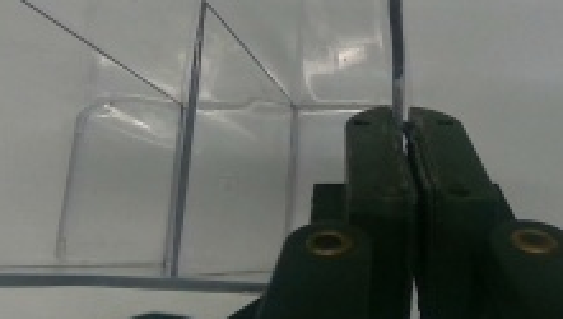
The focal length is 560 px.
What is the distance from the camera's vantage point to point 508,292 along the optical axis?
0.063 m

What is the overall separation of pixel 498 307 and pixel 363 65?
0.455ft

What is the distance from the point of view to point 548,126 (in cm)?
16.9

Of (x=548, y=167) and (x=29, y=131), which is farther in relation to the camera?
(x=29, y=131)

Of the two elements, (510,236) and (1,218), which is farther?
(1,218)

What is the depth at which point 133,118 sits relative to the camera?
8.38 inches

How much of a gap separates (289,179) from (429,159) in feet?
0.358

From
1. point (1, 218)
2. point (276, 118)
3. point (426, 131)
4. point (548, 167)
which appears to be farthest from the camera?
point (1, 218)

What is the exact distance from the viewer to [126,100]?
0.216 metres

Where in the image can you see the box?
(192, 95)

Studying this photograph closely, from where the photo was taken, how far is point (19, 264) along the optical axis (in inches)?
8.45

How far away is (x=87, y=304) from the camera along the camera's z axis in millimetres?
203

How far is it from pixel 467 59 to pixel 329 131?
0.053m

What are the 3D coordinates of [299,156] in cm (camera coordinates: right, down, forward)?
(0.7, -0.1, 19.5)

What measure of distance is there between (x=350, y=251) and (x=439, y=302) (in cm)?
1.7

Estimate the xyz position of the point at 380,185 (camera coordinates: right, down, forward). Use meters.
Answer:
(0.015, 0.004, 0.082)

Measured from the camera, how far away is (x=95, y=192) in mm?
210

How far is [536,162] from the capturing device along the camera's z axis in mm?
169
